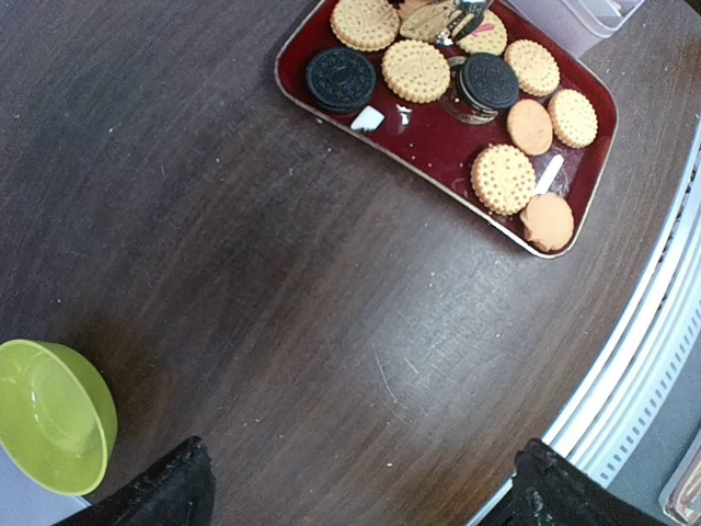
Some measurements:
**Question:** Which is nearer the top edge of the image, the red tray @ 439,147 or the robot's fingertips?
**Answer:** the red tray @ 439,147

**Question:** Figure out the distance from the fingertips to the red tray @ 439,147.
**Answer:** around 205 mm

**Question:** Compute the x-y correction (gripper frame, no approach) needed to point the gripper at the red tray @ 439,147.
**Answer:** right by 51 mm, up by 68 mm

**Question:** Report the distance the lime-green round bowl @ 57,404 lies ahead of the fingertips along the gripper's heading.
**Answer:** around 78 mm

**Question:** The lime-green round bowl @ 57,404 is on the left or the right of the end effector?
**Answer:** left

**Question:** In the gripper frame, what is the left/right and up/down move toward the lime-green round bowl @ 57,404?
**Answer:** left by 231 mm, down by 87 mm

